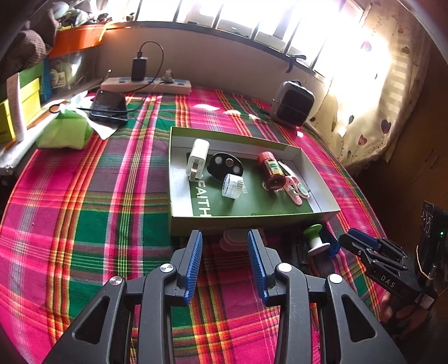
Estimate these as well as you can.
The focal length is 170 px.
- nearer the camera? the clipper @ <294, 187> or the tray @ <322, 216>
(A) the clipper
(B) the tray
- (B) the tray
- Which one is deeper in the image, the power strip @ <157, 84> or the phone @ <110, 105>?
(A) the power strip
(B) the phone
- (A) the power strip
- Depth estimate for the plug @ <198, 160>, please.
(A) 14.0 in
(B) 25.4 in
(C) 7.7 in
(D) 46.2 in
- (C) 7.7 in
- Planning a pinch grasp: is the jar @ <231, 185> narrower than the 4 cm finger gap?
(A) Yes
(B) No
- (A) Yes
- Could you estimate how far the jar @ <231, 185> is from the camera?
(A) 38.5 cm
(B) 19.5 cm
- (B) 19.5 cm
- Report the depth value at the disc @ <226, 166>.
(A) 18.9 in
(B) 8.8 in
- (B) 8.8 in
